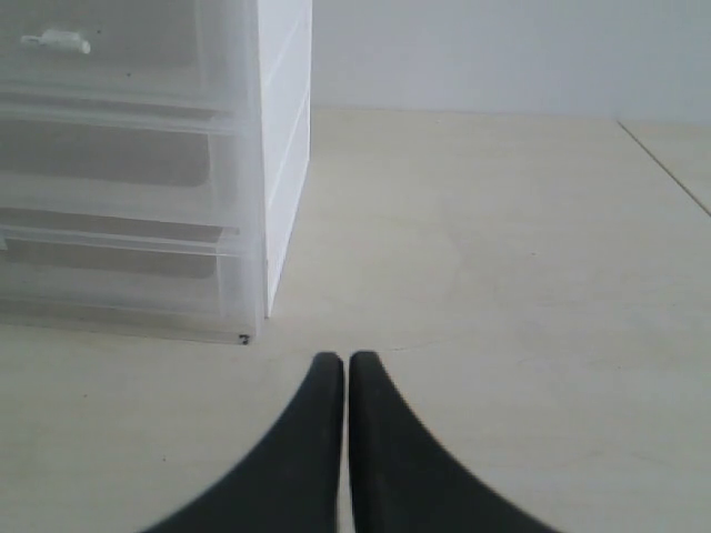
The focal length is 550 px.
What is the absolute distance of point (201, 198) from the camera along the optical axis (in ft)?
0.981

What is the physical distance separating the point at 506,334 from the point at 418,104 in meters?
0.386

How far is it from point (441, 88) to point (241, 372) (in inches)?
18.09

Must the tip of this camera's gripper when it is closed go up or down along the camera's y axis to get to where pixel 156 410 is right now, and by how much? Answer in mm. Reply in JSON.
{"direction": "down", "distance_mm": 60}

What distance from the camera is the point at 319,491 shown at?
67 millimetres

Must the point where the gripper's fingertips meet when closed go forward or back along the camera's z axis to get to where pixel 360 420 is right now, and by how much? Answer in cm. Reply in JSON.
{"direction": "back", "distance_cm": 3.1}

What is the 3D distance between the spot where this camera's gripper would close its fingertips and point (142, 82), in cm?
20.5

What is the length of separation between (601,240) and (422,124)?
0.263m

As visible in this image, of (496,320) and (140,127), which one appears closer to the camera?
(140,127)

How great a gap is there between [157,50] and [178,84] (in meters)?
0.017

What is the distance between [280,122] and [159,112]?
8.5cm

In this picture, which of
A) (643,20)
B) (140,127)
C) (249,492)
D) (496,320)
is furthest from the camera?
(643,20)

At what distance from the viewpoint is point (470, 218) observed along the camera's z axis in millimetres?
486

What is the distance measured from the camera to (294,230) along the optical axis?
0.454 m

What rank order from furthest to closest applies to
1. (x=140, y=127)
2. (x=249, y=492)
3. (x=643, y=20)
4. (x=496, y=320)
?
(x=643, y=20) > (x=496, y=320) > (x=140, y=127) > (x=249, y=492)

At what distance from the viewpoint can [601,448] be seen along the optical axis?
0.297 m

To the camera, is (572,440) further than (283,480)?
Yes

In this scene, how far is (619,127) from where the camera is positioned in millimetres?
680

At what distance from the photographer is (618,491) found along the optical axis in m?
0.277

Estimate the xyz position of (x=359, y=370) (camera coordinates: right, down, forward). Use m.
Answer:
(0.001, 0.025, 0.107)

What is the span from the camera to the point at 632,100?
67.2cm

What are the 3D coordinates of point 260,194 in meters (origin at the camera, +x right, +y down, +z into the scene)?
(-0.051, -0.027, 0.300)

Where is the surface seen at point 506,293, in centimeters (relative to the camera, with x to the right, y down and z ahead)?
(11.1, 3.7, 40.2)

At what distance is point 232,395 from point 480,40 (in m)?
0.494

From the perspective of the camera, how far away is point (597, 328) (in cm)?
37.7

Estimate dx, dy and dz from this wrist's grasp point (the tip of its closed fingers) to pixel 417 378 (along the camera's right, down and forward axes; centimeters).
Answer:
(3.9, 5.0, 21.1)

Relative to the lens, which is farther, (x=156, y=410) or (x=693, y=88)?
(x=693, y=88)
